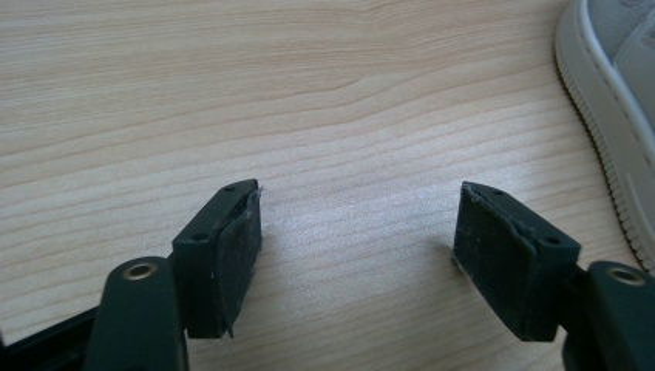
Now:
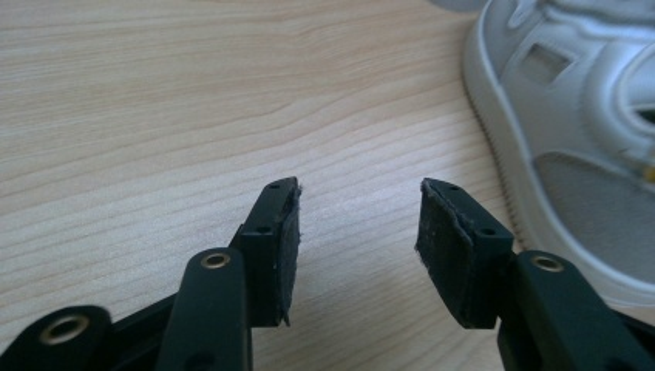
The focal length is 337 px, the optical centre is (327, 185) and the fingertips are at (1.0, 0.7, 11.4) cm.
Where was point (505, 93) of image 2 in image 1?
[620, 74]
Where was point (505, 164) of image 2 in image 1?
[613, 159]
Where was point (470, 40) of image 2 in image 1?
[567, 19]
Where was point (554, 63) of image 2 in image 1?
out of view
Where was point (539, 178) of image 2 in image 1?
out of view
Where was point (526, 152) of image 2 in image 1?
[651, 143]
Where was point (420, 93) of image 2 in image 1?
[505, 76]
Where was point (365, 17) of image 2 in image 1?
out of view
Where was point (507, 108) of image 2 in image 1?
[624, 92]
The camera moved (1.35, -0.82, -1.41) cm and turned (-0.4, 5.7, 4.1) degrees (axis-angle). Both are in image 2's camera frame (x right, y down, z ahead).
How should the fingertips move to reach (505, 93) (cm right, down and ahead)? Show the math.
In image 1: (620, 74)
Lens distortion: small
Without the rotation = (620, 74) rotated by (0.4, -5.7, -4.1) degrees = (558, 62)
Shift in x = 558 - 505 = 53 px
Pixels from centre = 558 - 327 = 231 px
Depth = (focal length · move right - pixels from centre · move ahead) / shift = (337 · 1.35 - 231 · (-1.41)) / 53 = (454.95 - (-325.71)) / 53 = 780.66 / 53 = 14.7 cm
Right of the camera ≈ 7.9 cm
Down from the camera ≈ -4.1 cm
From the fingertips = (right, down, depth) - fingertips = (7.9, -4.1, 14.7) - (1.0, 0.7, 11.4) = (6.9, -4.8, 3.3) cm
Would closing now pinch that exact spot? no
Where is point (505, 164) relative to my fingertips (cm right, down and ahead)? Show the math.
In image 1: (613, 159)
Lens distortion: small
Without the rotation = (613, 159) rotated by (0.4, -5.7, -4.1) degrees = (557, 141)
Shift in x = 557 - 505 = 52 px
Pixels from centre = 557 - 327 = 230 px
Depth = (focal length · move right - pixels from centre · move ahead) / shift = (337 · 1.35 - 230 · (-1.41)) / 52 = (454.95 - (-324.3)) / 52 = 779.25 / 52 = 15.0 cm
Right of the camera = (x - centre x) · depth / focal length = (505 - 327) · 15.0 / 337 = 7.9 cm
Down from the camera = (y - centre y) · depth / focal length = (164 - 185) · 15.0 / 337 = -0.9 cm
From the fingertips = (right, down, depth) - fingertips = (7.9, -0.9, 15.0) - (1.0, 0.7, 11.4) = (6.9, -1.6, 3.6) cm
Would closing now pinch that exact spot? no
